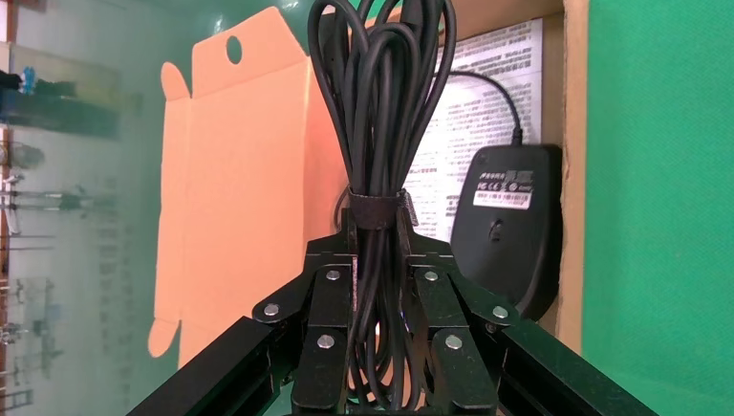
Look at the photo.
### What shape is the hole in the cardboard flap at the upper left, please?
Oval

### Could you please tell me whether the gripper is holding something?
Yes, it is.

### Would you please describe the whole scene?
A black gripper holds a bundled black cable over an open cardboard box on a green surface. Inside the box are a printed white paper and an upturned black computer mouse with a label on its underside. A flat cardboard flap extends to the left, and a blurry background is visible along the left edge.

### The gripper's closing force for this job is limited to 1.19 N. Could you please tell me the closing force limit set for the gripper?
1.19 N

### Checking: how far is the box @ (572, 172) from my camera right now?
20.6 cm

